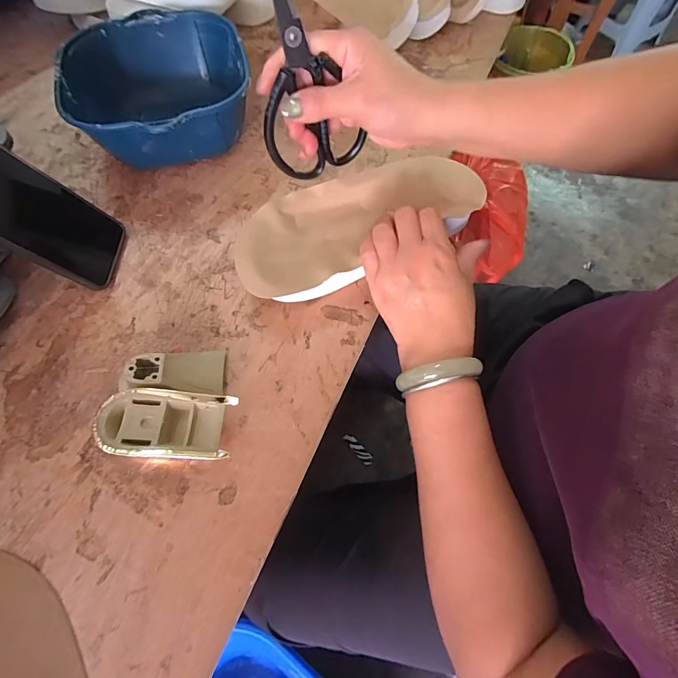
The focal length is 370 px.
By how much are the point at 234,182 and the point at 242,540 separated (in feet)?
1.164

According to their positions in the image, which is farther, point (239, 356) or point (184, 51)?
point (184, 51)

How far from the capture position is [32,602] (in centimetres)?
24.9

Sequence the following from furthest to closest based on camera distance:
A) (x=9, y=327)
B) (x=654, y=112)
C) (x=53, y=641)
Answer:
(x=9, y=327) → (x=654, y=112) → (x=53, y=641)

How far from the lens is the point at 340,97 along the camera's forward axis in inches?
10.95

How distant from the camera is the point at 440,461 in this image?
0.893 ft

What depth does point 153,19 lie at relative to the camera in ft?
1.388

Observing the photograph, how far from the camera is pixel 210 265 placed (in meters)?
0.368

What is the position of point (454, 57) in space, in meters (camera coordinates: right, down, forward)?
(0.158, -0.385, 0.513)

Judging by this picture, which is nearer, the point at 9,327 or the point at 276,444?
the point at 276,444

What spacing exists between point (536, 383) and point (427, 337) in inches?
3.89

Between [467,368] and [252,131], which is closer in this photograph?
[467,368]

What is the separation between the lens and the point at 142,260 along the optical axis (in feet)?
1.214

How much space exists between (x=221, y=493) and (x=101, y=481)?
0.303 feet

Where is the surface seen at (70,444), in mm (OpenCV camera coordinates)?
(-212, 83, 295)

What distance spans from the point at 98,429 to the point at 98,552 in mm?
85

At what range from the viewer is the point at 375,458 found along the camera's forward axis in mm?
967

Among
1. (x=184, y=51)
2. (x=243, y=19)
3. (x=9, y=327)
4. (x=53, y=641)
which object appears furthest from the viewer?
(x=243, y=19)

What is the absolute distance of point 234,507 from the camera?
0.275 m

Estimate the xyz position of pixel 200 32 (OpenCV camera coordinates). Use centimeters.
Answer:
(-16.1, -35.6, 43.5)

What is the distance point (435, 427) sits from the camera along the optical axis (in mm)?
280

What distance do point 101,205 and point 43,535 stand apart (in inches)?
12.46

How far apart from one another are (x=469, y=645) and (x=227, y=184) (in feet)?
1.498
